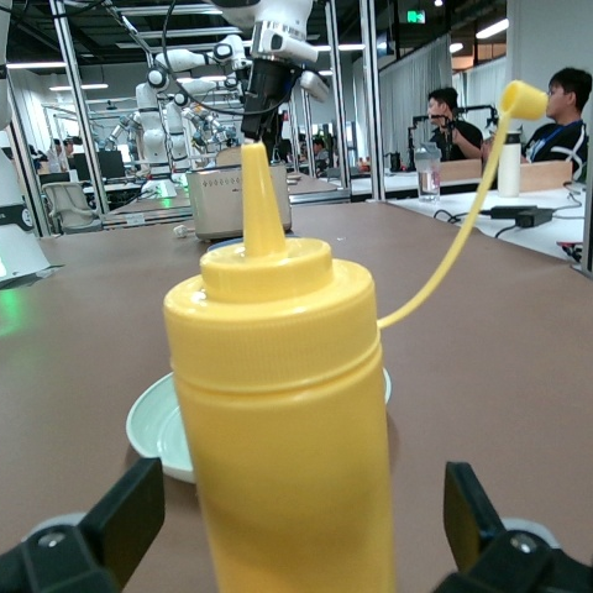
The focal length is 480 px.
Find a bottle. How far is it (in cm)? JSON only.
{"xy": [276, 340], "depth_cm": 11.0}
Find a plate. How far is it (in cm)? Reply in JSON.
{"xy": [155, 425], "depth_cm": 35.9}
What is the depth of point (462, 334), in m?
0.52
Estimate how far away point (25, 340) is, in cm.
61.4
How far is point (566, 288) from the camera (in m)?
0.63
